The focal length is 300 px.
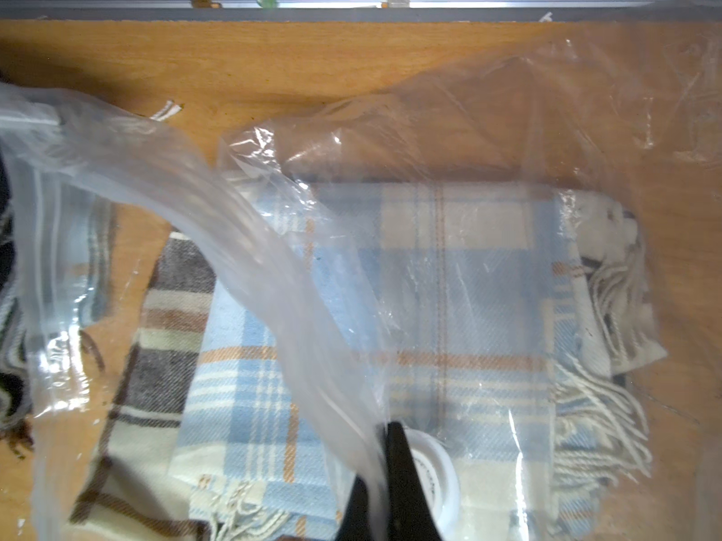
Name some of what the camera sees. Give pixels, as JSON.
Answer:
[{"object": "round white valve disc", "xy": [435, 468]}]

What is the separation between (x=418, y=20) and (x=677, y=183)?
0.293 meters

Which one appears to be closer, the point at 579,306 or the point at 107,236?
the point at 579,306

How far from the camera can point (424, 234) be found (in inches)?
8.68

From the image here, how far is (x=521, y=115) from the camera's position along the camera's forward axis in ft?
0.936

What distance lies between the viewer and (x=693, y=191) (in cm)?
25.0

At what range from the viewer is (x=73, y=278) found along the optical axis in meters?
0.293

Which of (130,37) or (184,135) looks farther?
(130,37)

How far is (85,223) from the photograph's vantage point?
30.1 cm

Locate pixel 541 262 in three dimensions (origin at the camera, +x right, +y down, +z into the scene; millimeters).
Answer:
(132, -5, 216)

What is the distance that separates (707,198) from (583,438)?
0.745ft

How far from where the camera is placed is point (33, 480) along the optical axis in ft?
0.899

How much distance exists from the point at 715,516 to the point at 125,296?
49.6 centimetres

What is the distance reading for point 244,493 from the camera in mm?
191

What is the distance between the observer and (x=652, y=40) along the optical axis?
0.284m

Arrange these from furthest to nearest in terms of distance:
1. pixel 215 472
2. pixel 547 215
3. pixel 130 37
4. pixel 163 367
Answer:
pixel 130 37 > pixel 163 367 > pixel 547 215 > pixel 215 472

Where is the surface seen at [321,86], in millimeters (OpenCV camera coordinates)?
(-41, -183, 325)

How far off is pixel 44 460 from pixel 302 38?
1.481 ft
